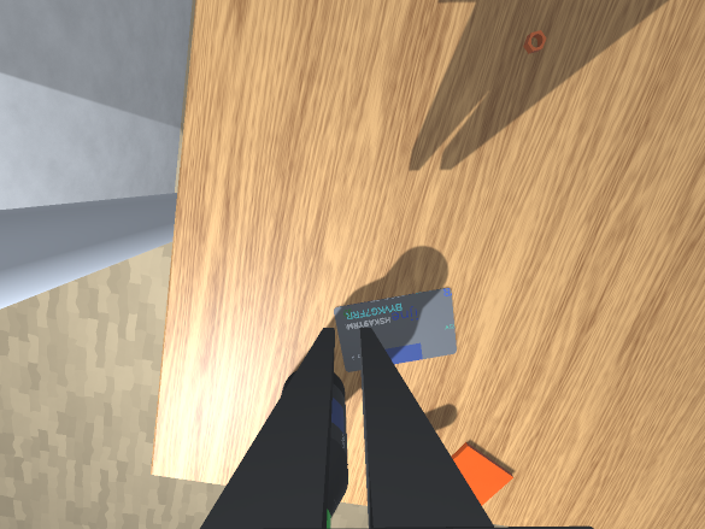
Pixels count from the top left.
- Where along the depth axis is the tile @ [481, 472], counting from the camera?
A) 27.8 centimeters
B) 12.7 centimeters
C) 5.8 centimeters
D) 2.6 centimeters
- A) 27.8 centimeters
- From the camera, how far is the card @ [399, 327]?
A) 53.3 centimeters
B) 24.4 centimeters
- B) 24.4 centimeters
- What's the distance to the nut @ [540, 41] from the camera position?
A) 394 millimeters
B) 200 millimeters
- B) 200 millimeters
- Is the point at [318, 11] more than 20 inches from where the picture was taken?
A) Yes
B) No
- B) No
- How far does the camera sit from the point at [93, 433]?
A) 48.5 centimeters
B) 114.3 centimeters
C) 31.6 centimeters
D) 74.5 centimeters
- B) 114.3 centimeters
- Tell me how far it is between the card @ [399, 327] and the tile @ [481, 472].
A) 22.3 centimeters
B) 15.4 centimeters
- B) 15.4 centimeters
